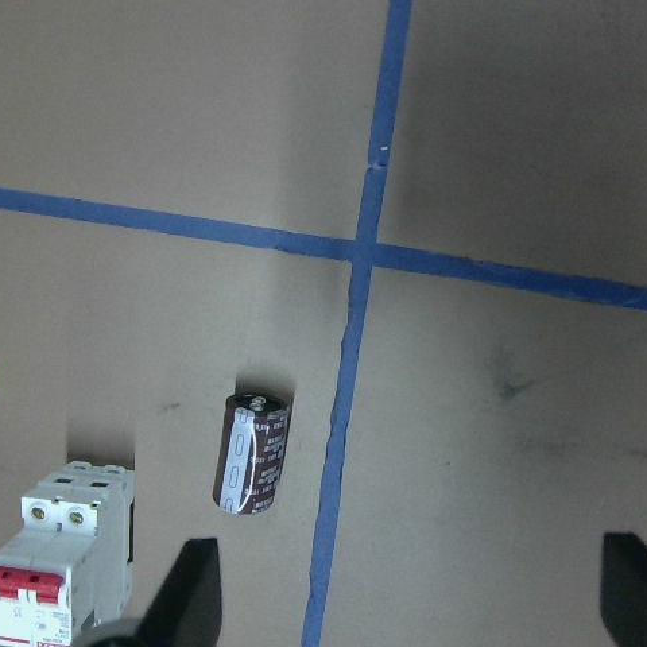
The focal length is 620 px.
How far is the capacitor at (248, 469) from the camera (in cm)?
28.4
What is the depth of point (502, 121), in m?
0.279
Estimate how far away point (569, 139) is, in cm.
27.9
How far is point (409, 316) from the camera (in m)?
0.299
